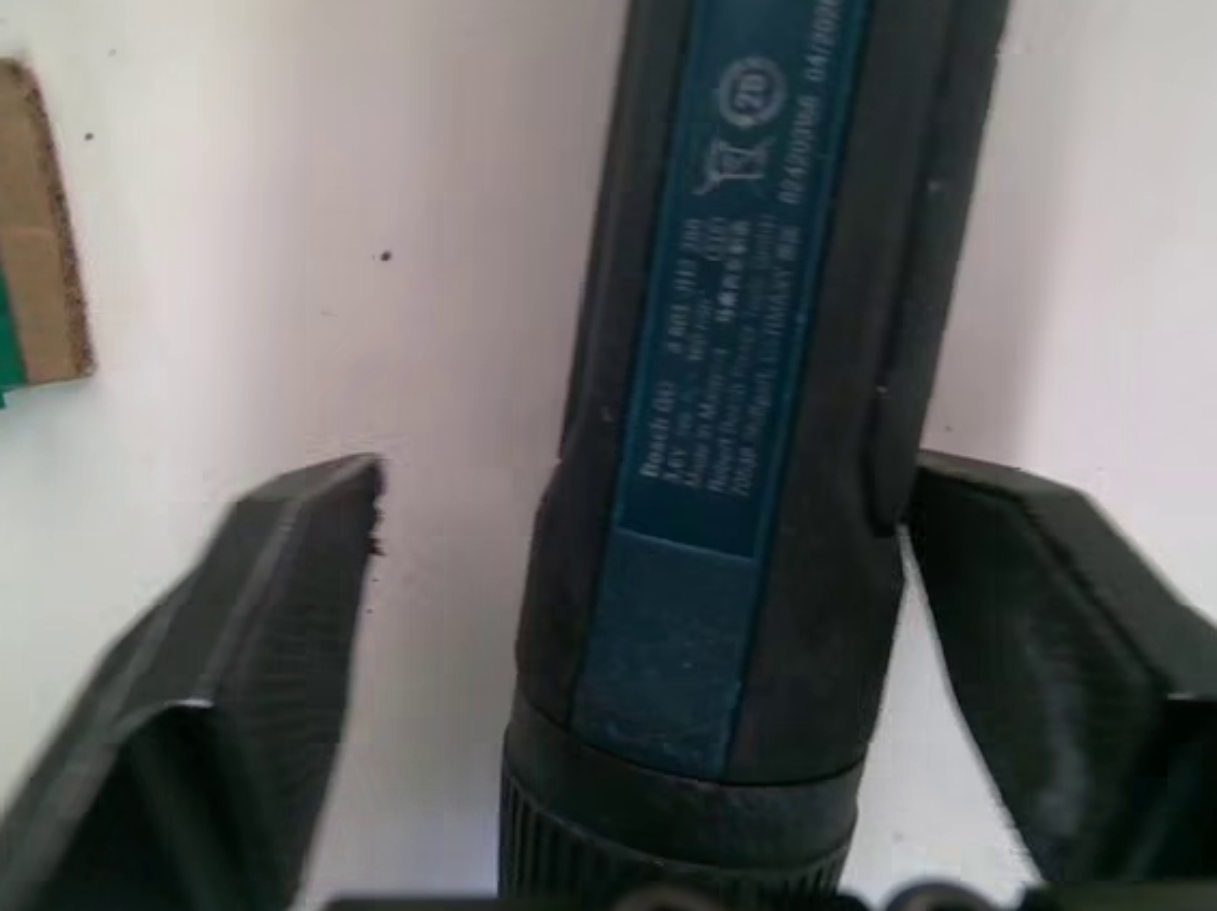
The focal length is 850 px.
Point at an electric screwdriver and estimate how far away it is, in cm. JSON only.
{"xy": [808, 61], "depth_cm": 6.9}
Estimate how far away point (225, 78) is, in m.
0.105
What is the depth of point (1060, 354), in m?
0.092
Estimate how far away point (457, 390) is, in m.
0.105
